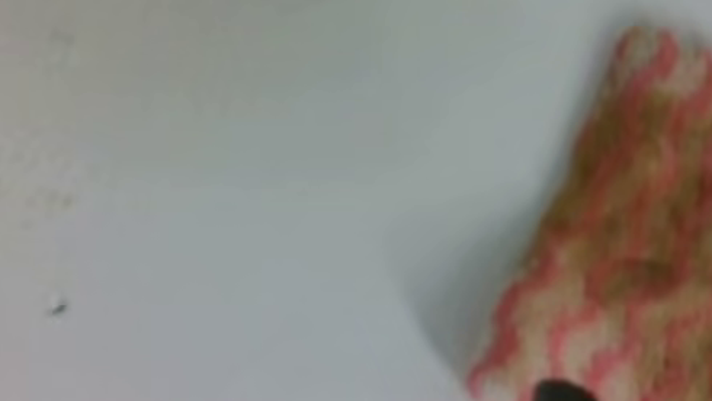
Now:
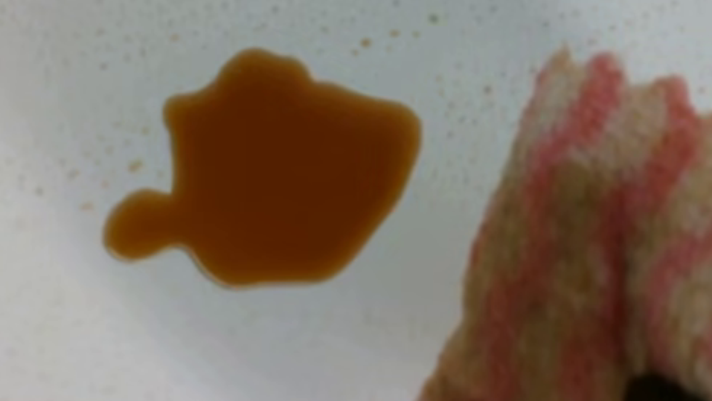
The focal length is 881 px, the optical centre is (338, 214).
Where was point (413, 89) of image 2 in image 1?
out of view
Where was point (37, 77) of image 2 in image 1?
out of view
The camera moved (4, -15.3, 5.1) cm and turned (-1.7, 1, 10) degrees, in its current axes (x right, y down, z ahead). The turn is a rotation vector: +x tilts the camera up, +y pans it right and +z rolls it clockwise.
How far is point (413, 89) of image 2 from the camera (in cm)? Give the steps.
Same point in image 1: out of view, so can't triangulate
Estimated depth ≈ 19.8 cm
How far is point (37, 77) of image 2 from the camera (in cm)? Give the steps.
Same point in image 1: out of view, so can't triangulate
Estimated depth ≈ 20.2 cm
